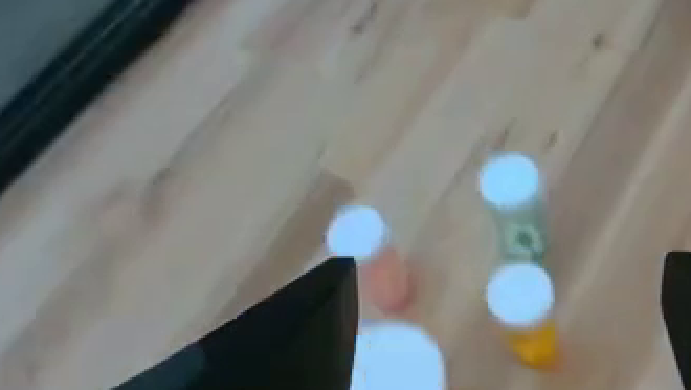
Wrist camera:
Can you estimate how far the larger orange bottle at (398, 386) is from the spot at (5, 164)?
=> It comes to 34.7 cm.
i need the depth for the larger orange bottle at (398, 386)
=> Approximately 25.4 cm.
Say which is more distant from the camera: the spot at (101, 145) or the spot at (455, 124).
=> Looks like the spot at (101, 145).
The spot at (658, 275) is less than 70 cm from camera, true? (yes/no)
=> Yes
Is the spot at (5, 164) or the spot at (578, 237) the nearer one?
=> The spot at (578, 237) is the nearer one.
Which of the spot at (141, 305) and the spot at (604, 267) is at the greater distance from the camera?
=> The spot at (141, 305), by depth.
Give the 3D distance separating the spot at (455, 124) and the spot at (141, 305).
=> About 20.3 cm.
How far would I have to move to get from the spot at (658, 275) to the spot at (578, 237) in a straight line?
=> I get 4.2 cm.
